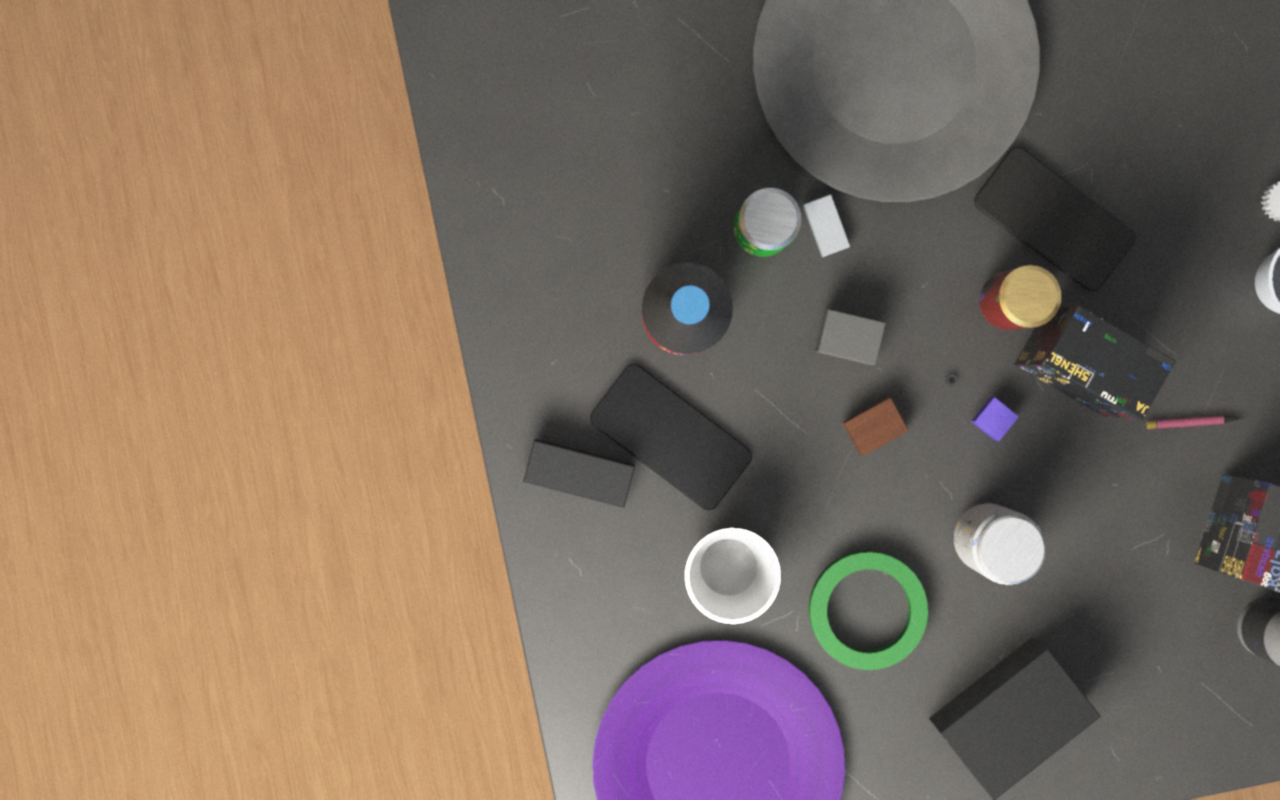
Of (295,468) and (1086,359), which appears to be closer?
(1086,359)

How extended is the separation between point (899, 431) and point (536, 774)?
1.047 metres

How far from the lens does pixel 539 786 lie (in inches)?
122.40

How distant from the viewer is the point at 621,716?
7.381 feet

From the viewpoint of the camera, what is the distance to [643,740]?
7.407ft

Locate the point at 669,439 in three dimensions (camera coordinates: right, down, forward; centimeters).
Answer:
(2.7, 3.6, 225.2)

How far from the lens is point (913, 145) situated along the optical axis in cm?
225.2

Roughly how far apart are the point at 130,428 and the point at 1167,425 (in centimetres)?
140.2

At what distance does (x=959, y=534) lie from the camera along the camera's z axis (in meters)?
2.219

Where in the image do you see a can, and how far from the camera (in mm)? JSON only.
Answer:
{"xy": [767, 222], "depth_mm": 2124}

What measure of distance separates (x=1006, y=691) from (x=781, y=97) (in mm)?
565

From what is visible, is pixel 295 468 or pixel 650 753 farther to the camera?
pixel 295 468

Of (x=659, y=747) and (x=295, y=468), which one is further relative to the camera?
(x=295, y=468)

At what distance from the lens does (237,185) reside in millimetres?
3100

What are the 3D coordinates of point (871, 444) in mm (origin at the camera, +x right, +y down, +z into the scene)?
(208, 40, 2231)

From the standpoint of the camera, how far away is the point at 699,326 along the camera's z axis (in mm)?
2028

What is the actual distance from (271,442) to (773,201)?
1157mm

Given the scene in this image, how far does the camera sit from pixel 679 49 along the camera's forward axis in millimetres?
2256
